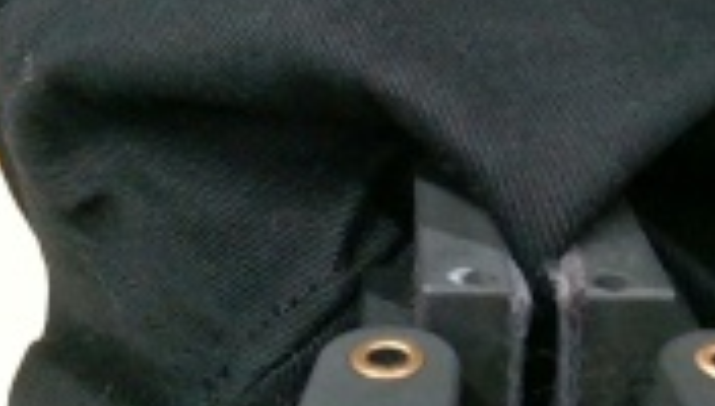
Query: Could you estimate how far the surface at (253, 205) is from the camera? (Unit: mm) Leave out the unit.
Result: 94
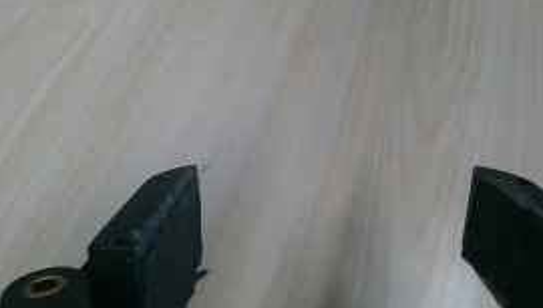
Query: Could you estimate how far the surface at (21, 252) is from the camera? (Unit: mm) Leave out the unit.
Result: 149
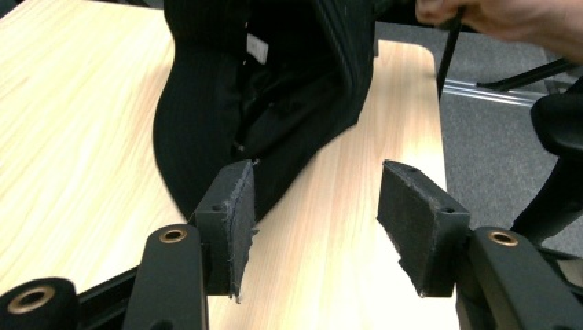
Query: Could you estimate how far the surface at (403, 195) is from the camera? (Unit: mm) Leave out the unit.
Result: 89
